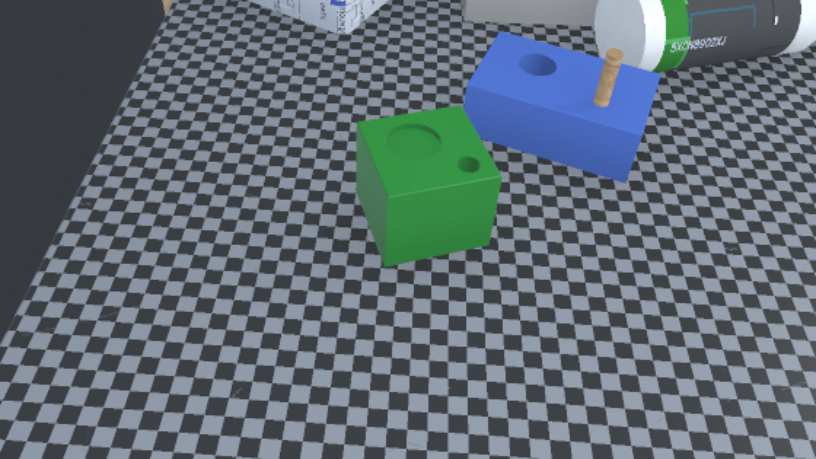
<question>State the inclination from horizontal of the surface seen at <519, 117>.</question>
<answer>90°.</answer>
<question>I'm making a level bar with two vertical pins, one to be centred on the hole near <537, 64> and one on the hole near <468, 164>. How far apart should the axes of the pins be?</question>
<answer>123mm.</answer>
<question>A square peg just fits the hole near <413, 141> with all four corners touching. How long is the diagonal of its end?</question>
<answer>30mm.</answer>
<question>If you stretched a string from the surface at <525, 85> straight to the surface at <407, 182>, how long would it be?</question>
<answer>128mm.</answer>
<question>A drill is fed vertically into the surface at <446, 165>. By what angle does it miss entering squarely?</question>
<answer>0°.</answer>
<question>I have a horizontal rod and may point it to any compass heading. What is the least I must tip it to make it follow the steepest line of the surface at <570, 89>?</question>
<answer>0°.</answer>
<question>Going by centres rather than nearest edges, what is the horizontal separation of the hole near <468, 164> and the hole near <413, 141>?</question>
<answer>32mm.</answer>
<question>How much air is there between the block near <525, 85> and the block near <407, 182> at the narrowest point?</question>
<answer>38mm.</answer>
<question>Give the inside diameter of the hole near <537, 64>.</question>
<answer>24mm.</answer>
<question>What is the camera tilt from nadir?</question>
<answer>42°.</answer>
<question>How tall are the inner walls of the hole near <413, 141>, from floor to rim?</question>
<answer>4mm.</answer>
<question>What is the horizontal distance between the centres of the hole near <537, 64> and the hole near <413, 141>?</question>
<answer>124mm.</answer>
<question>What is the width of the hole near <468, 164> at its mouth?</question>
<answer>12mm.</answer>
